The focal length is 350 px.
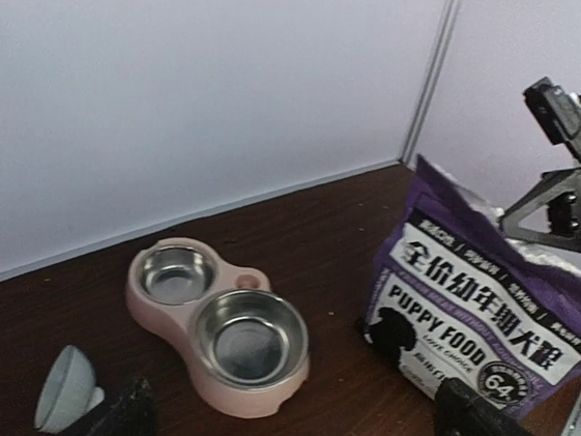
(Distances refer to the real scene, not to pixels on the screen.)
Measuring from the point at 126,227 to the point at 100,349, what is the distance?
0.811ft

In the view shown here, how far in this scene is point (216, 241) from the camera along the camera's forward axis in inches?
23.79

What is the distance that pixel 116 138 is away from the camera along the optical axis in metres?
0.487

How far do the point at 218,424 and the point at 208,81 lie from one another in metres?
0.496

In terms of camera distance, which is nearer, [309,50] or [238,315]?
[238,315]

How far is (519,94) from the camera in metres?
0.670

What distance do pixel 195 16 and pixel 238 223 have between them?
37.5 cm

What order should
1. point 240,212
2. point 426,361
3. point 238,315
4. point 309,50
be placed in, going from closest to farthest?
point 426,361 → point 238,315 → point 309,50 → point 240,212

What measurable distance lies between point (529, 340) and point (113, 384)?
1.552 ft

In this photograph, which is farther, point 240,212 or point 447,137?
point 447,137

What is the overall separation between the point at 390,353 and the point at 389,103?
2.056ft

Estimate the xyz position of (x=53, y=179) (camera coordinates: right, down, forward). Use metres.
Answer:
(-0.367, -0.060, 0.453)

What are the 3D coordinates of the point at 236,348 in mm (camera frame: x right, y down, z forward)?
(-70, 168, 424)

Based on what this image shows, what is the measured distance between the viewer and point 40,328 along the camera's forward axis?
15.77 inches

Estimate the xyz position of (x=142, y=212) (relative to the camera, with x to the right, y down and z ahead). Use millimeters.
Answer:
(-268, -10, 593)

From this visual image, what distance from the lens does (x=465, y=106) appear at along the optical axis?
80.0 centimetres

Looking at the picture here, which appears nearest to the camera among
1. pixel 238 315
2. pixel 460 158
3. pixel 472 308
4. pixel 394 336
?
pixel 472 308

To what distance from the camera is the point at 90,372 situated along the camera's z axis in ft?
1.052

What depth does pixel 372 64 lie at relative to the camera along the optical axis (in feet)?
2.333

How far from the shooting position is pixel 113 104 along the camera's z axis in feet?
1.487

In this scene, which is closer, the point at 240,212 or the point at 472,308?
the point at 472,308

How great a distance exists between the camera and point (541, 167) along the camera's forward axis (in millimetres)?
675

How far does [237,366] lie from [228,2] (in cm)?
51.8
